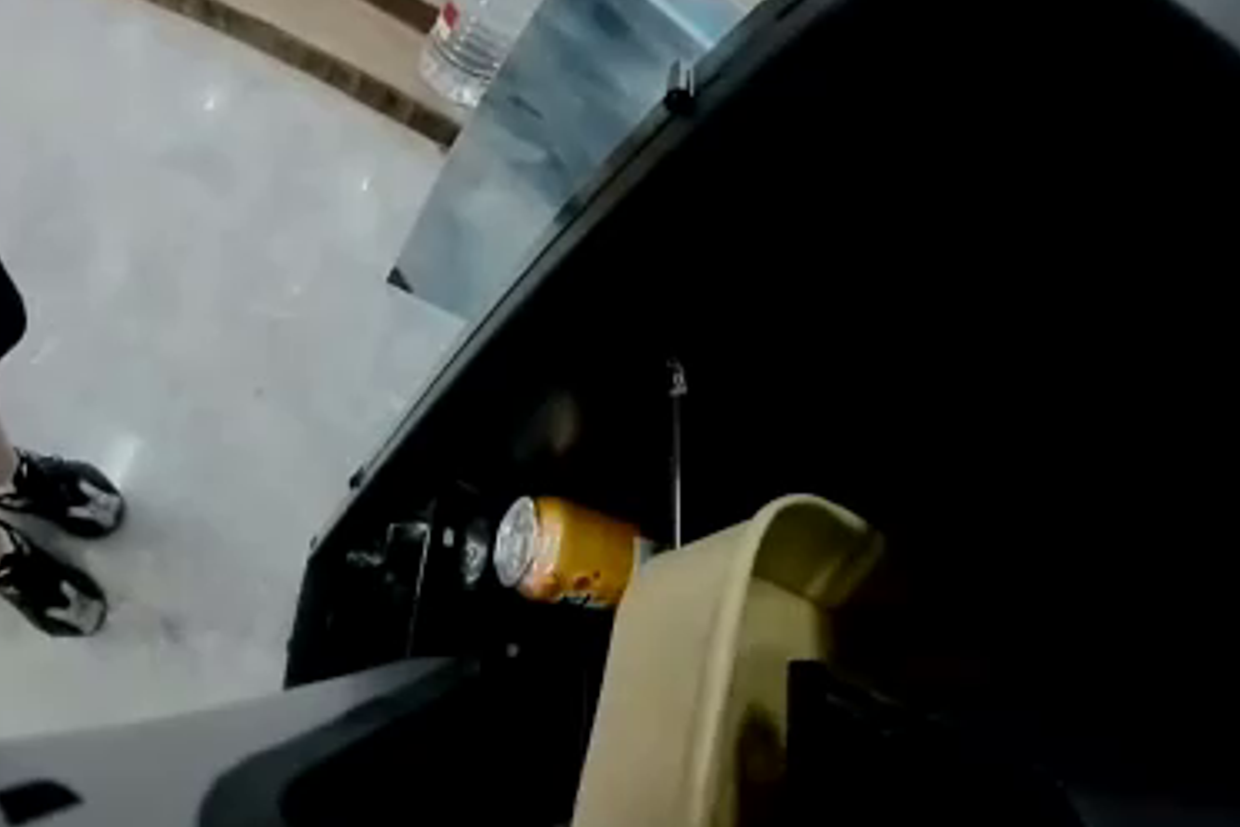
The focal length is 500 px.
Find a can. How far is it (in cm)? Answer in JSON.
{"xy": [568, 558], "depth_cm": 28.0}
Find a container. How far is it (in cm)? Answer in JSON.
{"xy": [711, 621], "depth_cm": 9.0}
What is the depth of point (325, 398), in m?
0.877
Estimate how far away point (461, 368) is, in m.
0.213
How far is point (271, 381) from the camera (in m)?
0.820
